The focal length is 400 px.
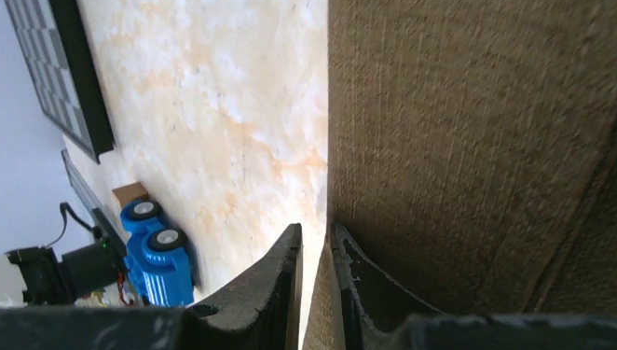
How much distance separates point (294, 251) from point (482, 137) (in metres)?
0.058

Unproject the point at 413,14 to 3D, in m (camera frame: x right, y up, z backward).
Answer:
(0.026, 0.039, -0.098)

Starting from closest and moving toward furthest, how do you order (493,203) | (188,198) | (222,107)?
(493,203)
(222,107)
(188,198)

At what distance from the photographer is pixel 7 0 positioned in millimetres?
532

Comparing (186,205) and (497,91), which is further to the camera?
(186,205)

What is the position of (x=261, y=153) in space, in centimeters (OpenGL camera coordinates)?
(-2.1, 1.0, -18.4)

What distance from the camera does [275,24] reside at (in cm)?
14.7

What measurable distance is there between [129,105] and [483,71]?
30.2 centimetres

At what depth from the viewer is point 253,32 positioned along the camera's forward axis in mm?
159

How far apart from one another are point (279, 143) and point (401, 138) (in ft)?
0.226

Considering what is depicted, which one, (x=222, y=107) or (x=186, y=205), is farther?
(x=186, y=205)

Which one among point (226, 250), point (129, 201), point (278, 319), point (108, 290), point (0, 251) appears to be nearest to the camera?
point (278, 319)

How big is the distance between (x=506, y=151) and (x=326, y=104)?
0.065 m

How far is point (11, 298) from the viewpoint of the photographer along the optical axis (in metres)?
0.443

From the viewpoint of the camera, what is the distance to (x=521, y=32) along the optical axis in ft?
0.262

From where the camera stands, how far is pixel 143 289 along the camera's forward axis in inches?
12.20

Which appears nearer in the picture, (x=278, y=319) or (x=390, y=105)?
(x=278, y=319)

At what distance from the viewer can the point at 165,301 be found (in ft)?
1.008

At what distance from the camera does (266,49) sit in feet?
0.514

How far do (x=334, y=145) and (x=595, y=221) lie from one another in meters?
0.077

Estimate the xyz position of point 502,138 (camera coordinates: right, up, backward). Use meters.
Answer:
(0.044, 0.008, -0.090)

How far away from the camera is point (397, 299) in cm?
8.1

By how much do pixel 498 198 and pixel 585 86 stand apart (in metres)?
0.032
